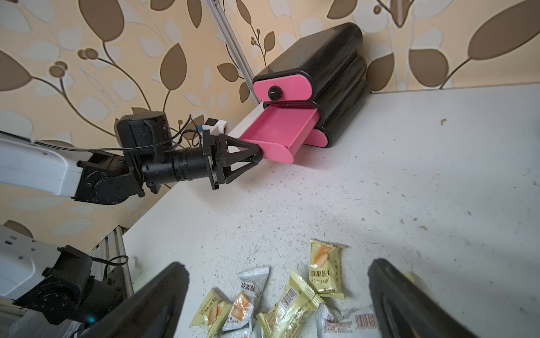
the white packet at (252, 278) depth estimate ... 0.314 m
sideways offset of the yellow packet at (325, 259) from fingertips ... right by 0.071 m
remaining stroke from the fingertips to the yellow packet at (325, 259) ... 0.121 m
the white packet at (252, 278) side relative to gripper (left/right) ... left
Fingers up or down in cam image for the white packet at (252, 278) ... down
